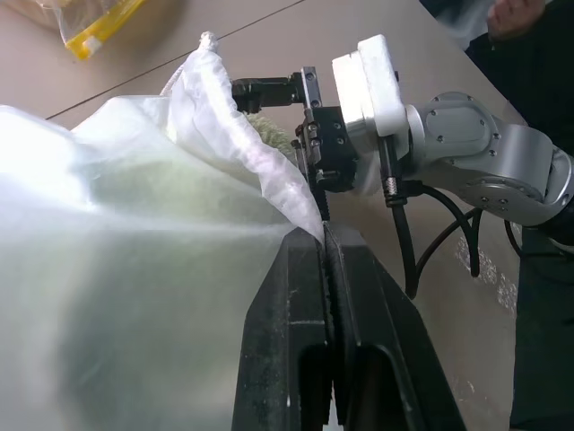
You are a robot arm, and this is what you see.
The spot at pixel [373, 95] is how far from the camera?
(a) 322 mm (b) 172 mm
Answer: b
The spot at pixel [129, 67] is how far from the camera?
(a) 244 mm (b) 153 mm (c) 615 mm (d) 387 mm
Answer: a
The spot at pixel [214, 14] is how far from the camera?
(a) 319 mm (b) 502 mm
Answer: a
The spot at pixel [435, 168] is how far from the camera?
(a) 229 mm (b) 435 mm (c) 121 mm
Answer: a
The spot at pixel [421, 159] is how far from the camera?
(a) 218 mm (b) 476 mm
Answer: a
